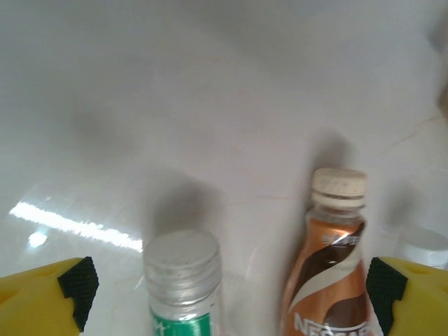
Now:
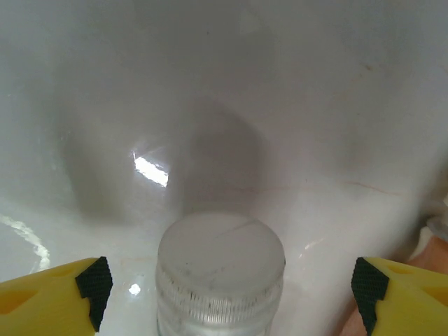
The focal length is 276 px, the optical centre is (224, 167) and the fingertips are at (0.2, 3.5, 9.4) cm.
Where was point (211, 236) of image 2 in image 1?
[174, 242]
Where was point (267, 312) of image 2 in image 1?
[213, 277]
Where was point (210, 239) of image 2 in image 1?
[174, 243]
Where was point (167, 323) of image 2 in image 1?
[156, 300]
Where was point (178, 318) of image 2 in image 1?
[163, 290]
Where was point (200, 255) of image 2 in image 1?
[169, 252]
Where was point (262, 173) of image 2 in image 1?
[200, 201]
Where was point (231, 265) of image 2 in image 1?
[187, 253]
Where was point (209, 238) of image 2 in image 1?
[173, 243]
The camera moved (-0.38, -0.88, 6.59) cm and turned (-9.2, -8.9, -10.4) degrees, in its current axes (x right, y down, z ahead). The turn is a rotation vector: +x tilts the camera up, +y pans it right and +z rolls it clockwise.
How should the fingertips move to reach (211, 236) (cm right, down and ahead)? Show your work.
Same point in image 1: (174, 242)
Lens distortion: small
With the camera's turn undone = (174, 242) rotated by (9.2, 8.9, 10.4) degrees = (210, 189)
Shift in y = 189 − 236 = -47 px
Pixels from centre = 189 − 167 = 22 px
Depth = (focal length × move down − pixels from centre × move ahead) ÷ shift = (276 × (-0.88) − 22 × 6.59) ÷ (-47) = (-242.88 − 144.98) ÷ (-47) = -387.86 ÷ (-47) = 8.3 cm
Right of the camera = (x − centre x) × depth ÷ focal length = (211 − 224) × 8.3 ÷ 276 = -0.4 cm
Down from the camera = (y − centre y) × depth ÷ focal length = (236 − 167) × 8.3 ÷ 276 = 2.1 cm
Offset = (right, down, depth) − fingertips = (-0.4, 2.1, 8.3) − (0.2, 3.5, 9.4) = (-0.6, -1.4, -1.1) cm
Between the fingers? maybe
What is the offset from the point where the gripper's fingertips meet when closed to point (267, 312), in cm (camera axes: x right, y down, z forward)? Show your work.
Same point in image 1: (213, 277)
Lens distortion: small
With the camera's turn undone = (213, 277) rotated by (9.2, 8.9, 10.4) degrees = (240, 229)
Shift in y = 229 − 312 = -83 px
Pixels from centre = 229 − 167 = 62 px
Depth = (focal length × move down − pixels from centre × move ahead) ÷ shift = (276 × (-0.88) − 62 × 6.59) ÷ (-83) = (-242.88 − 408.58) ÷ (-83) = -651.46 ÷ (-83) = 7.8 cm
Right of the camera = (x − centre x) × depth ÷ focal length = (267 − 224) × 7.8 ÷ 276 = 1.2 cm
Down from the camera = (y − centre y) × depth ÷ focal length = (312 − 167) × 7.8 ÷ 276 = 4.1 cm
Offset = (right, down, depth) − fingertips = (1.2, 4.1, 7.8) − (0.2, 3.5, 9.4) = (1.0, 0.6, -1.6) cm
Between the fingers? yes
